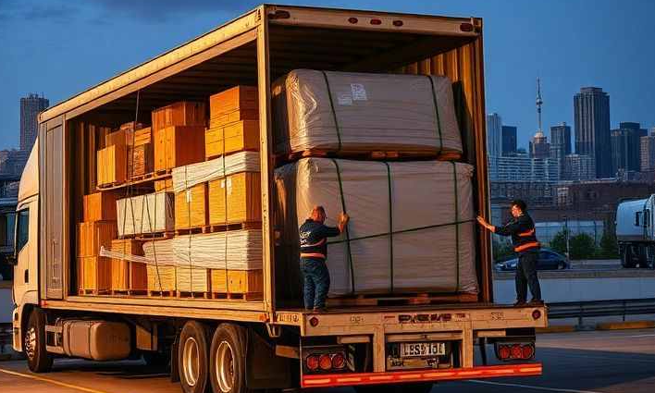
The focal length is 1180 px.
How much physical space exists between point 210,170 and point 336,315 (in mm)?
2904

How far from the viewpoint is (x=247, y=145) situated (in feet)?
40.8

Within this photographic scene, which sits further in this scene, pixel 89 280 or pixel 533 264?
pixel 89 280

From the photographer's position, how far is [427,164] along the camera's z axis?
12310 mm

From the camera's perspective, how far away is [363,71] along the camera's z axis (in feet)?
47.1

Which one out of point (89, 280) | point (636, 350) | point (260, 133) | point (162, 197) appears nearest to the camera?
point (260, 133)

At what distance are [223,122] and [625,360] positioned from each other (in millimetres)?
8846

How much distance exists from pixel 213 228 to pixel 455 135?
2.86 m

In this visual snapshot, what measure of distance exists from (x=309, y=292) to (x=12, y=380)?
8185mm

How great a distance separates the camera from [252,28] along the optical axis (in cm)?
1166

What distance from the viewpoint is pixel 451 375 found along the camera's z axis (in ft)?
37.7

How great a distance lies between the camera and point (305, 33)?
12.6m

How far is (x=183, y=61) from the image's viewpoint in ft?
44.3

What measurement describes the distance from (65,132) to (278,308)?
297 inches

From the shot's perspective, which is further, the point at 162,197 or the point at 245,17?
the point at 162,197

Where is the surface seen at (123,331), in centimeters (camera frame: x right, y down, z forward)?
(-290, 192, 1680)

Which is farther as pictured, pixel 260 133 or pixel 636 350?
pixel 636 350

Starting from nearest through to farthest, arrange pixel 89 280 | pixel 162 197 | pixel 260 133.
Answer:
pixel 260 133 < pixel 162 197 < pixel 89 280

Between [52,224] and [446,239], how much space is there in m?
8.42

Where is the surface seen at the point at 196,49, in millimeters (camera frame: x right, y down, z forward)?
(-1452, -1632, 13099)

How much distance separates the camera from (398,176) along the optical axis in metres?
12.0

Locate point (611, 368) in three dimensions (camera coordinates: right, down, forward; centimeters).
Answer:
(414, 251, 1733)

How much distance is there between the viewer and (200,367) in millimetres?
13041
